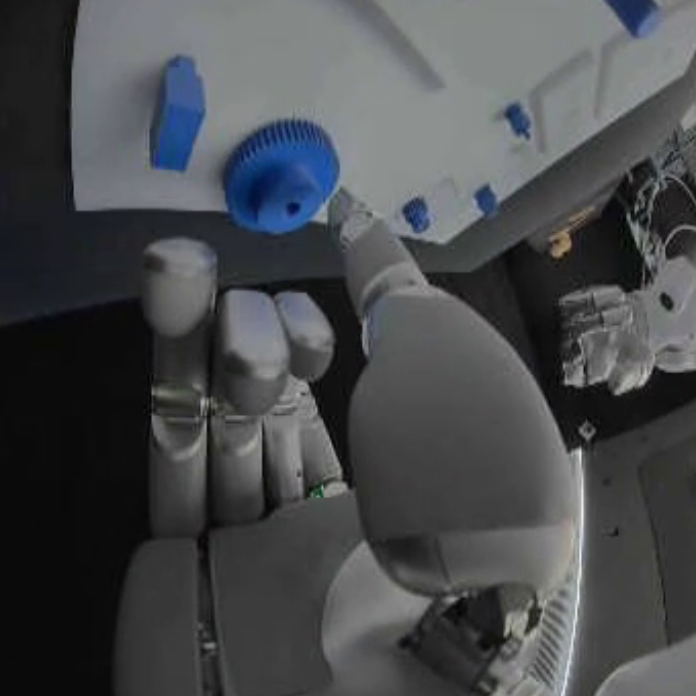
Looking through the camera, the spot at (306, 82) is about 9.0 centimeters away.
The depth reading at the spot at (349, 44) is 7.9 centimeters.
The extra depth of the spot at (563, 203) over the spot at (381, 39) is 35.7 centimeters.
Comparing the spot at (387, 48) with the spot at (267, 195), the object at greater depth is the spot at (267, 195).
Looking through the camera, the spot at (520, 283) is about 233.4 centimeters away.
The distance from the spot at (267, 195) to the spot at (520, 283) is 284.4 centimeters.
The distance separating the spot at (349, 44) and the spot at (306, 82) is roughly 2.1 centimeters.
